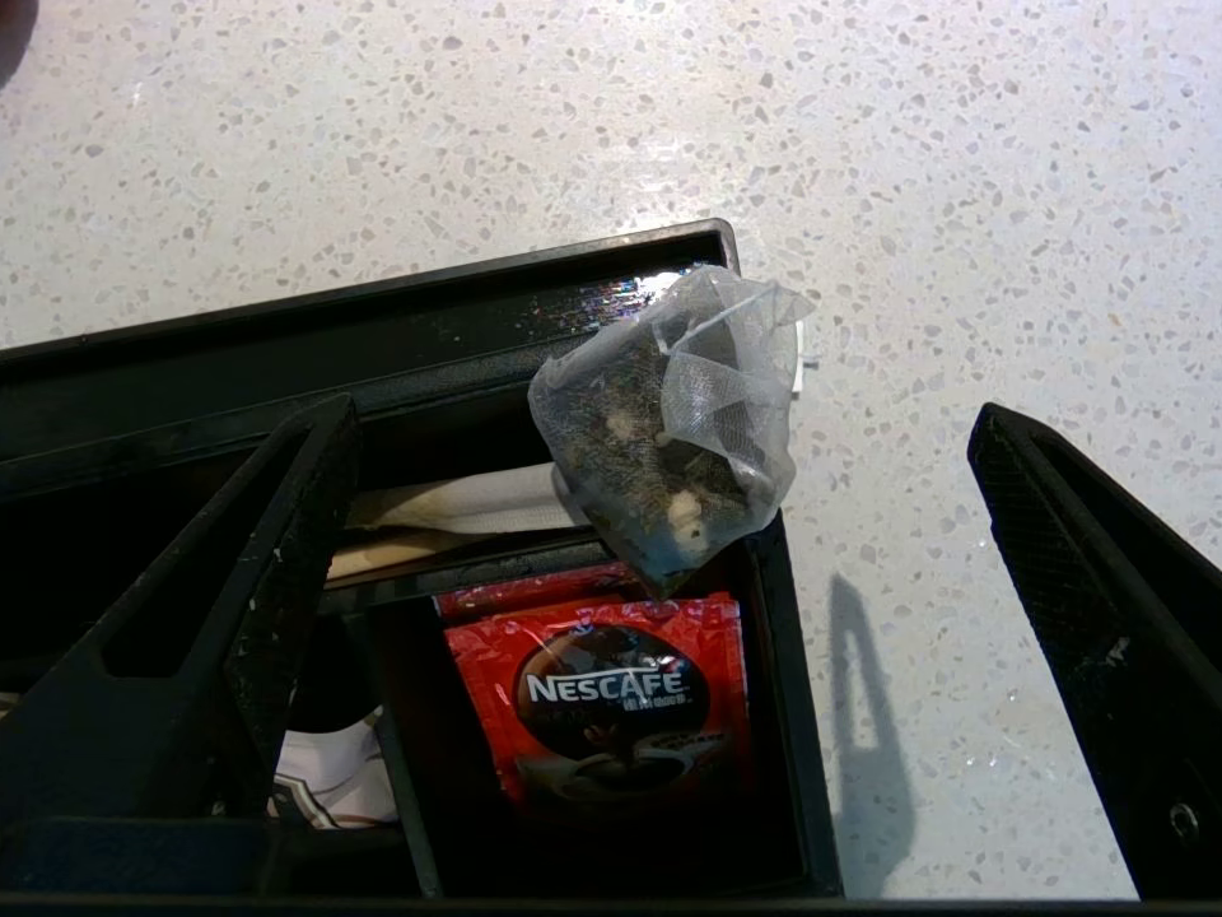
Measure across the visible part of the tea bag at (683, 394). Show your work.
True size ≈ 3.9 cm
Opposite edges: (633, 315), (766, 526)
Size in the image = √((766 − 633)² + (526 − 315)²) = 249 px
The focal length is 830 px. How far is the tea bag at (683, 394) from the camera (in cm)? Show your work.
Depth = focal length × true size / size in the image = 830 × 3.9 / 249 = 13.0 cm
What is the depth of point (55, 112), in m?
0.249
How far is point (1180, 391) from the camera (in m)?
0.222
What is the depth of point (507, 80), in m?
0.239
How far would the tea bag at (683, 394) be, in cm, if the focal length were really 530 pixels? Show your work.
Depth = focal length × true size / size in the image = 530 × 3.9 / 249 = 8.3 cm
